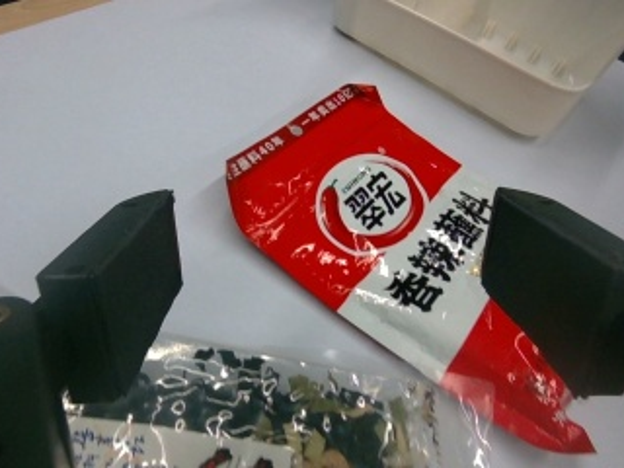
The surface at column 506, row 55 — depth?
roughly 409 millimetres
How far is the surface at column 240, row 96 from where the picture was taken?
roughly 312 millimetres
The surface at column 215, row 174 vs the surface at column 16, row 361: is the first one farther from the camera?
yep
